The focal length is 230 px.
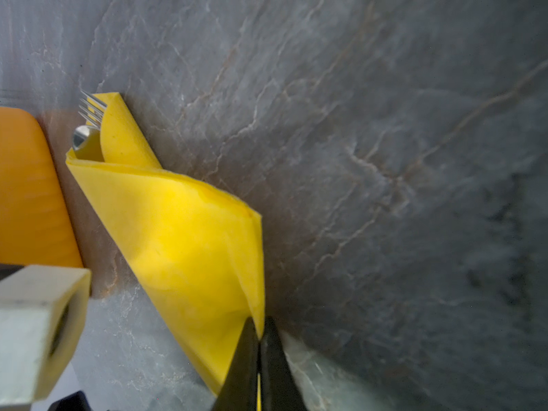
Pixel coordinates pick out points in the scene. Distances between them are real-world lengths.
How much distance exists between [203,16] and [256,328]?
11.4 centimetres

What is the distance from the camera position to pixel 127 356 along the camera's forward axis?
0.788 ft

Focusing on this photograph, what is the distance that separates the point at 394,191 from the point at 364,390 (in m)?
0.07

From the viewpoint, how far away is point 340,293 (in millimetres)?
83

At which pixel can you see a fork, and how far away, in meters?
(92,106), 0.149 meters

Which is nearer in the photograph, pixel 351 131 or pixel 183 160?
pixel 351 131

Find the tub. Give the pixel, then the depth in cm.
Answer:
[7,185], 19.4 cm

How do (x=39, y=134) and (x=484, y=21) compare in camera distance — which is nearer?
(x=484, y=21)

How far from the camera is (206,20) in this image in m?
0.08

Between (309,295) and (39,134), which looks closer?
(309,295)

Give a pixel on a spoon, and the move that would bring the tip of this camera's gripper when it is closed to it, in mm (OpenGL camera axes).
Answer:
(82,137), offset (-122, 90, -50)

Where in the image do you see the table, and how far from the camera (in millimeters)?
[388,142], 63 millimeters

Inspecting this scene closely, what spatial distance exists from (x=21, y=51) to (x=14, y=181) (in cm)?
12.6

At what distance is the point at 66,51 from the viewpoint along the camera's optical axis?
155 mm

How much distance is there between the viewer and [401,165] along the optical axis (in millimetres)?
63

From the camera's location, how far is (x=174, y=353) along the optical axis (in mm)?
170

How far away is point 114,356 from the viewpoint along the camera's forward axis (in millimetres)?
270

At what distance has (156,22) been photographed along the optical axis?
0.323 feet

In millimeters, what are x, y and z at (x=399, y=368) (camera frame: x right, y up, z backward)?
(39, -48, -78)

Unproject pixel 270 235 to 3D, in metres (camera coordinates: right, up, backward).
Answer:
(-0.002, -0.011, -0.093)

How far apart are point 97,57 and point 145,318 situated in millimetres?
181
